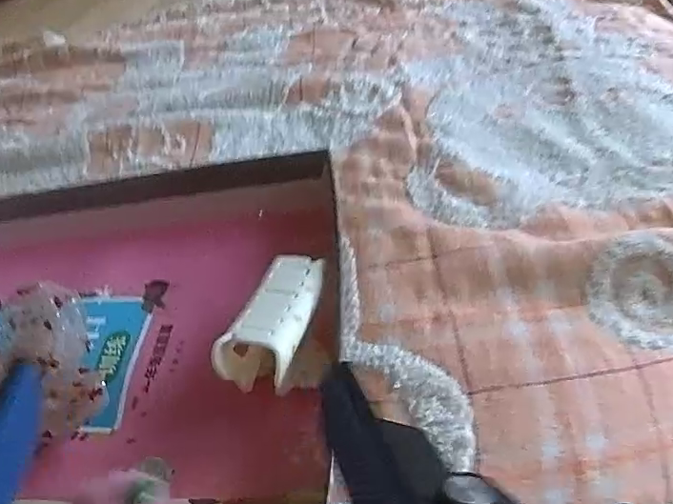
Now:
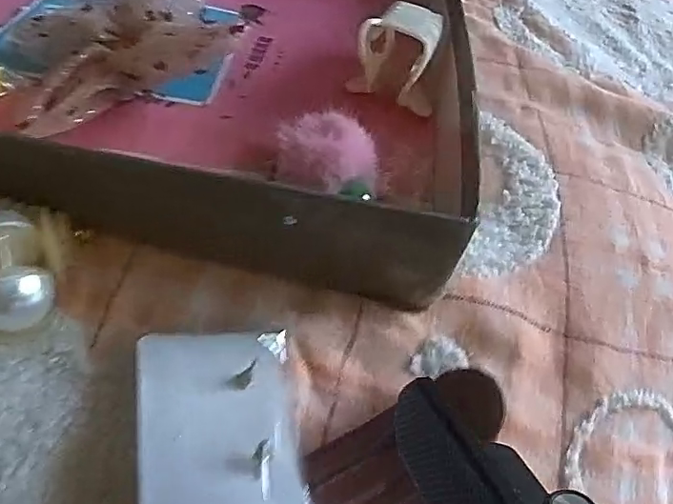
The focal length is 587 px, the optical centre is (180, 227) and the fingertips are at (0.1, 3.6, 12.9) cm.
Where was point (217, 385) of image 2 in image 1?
out of view
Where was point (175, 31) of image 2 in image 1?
[63, 376]
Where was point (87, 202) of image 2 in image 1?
out of view
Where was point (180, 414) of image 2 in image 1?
out of view
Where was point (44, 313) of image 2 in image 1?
out of view
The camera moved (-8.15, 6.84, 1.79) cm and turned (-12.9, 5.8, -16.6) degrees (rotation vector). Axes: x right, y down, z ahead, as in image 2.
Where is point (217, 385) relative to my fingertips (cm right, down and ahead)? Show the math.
Same point in image 1: out of view, so can't triangulate
Depth: about 15.3 cm
Right of the camera = (x - centre x) * depth / focal length = (217 - 180) * 15.3 / 587 = 1.0 cm
Down from the camera = (y - centre y) * depth / focal length = (385 - 227) * 15.3 / 587 = 4.1 cm
From the fingertips = (right, down, depth) - fingertips = (1.0, 4.1, 15.3) - (0.1, 3.6, 12.9) = (0.9, 0.5, 2.4) cm
If I closed now, would that point be between the fingertips? no
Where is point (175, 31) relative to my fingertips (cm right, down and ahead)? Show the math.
Same point in image 1: (63, 376)
Lens distortion: small
Corrected for the turn = (63, 376) rotated by (12.9, -5.8, 16.6) degrees = (-15, 197)
Disparity in x = -15 - 175 = -190 px
Pixels from centre = -15 - 180 = -195 px
Depth = (focal length * move right - pixels from centre * move ahead) / disparity = (587 * (-8.15) - (-195) * 1.79) / (-190) = (-4784.05 - (-349.05)) / (-190) = -4435 / (-190) = 23.3 cm
Right of the camera: about -0.2 cm
Down from the camera: about -8.1 cm
From the fingertips = (right, down, depth) - fingertips = (-0.2, -8.1, 23.3) - (0.1, 3.6, 12.9) = (-0.3, -11.7, 10.4) cm
If I closed now, would that point be between the fingertips? no
